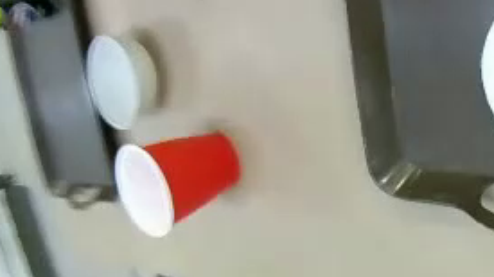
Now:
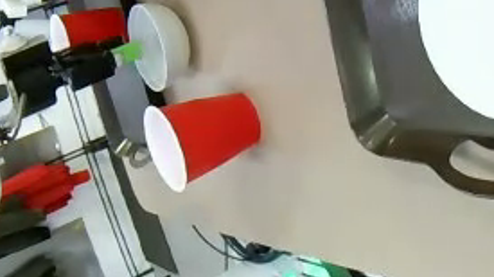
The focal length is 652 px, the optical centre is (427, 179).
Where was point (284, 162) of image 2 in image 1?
[270, 205]
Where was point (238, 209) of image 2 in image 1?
[206, 252]
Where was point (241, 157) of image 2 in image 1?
[218, 199]
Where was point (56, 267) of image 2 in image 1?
out of view
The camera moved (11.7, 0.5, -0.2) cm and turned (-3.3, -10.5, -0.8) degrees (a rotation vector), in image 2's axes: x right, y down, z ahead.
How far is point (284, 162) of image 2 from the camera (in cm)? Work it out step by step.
In image 1: (270, 205)
Lens distortion: small
With the camera's turn undone = (270, 205) rotated by (3.3, 10.5, 0.8) degrees = (392, 166)
Shift in x = 392 - 284 = 108 px
Pixels from centre = 392 - 427 = -35 px
Depth = (focal length · move right - pixels from centre · move ahead) / shift = (652 · 11.7 - (-35) · (-0.2)) / 108 = (7628.4 - 7) / 108 = 7621.4 / 108 = 70.6 cm
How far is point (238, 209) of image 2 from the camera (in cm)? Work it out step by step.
In image 1: (206, 252)
Lens distortion: too large to triangulate
Estimated depth ≈ 85.4 cm
